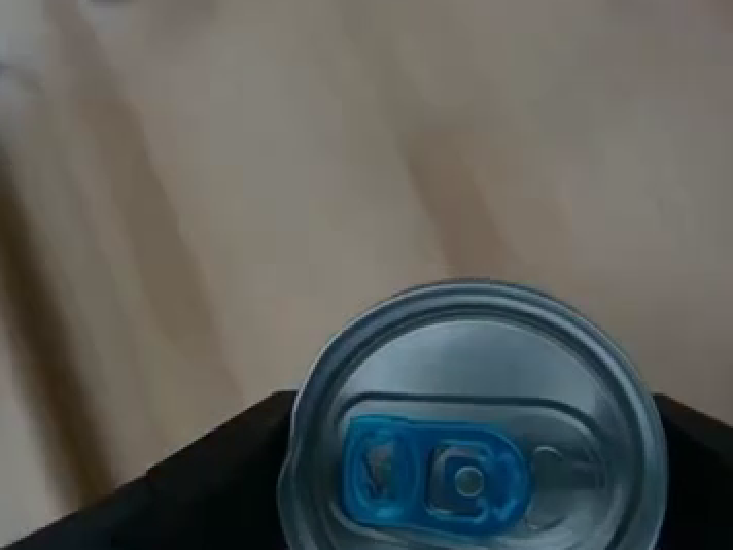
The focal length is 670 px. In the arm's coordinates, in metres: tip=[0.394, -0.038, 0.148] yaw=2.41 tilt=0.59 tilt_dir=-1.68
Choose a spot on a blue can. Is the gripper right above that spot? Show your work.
Blue can: pixel (470, 474)
Going straight down, the gripper lands at: (473, 427)
Gap right in the picture ≈ 0.006 m
Gap up in the picture ≈ -0.005 m
Picture right, in the arm's axes = (cos(yaw), sin(yaw)) = (cos(2.41), sin(2.41)) = (-0.744, 0.668)
Picture up, in the arm's axes = (-sin(yaw), cos(yaw)) = (-0.668, -0.744)
Move = gap right × picture right + gap up × picture up = 0.006 × (-0.744, 0.668) + (-0.005) × (-0.668, -0.744) = (-0.001, 0.008) m
New position = tip + move = (0.394, -0.038) + (-0.001, 0.008) = (0.393, -0.030) m
Distance to move = √((-0.001)² + 0.008²) = 0.008 m
Lined up (within 0.02 m)? 0.008 < 0.02, so yes
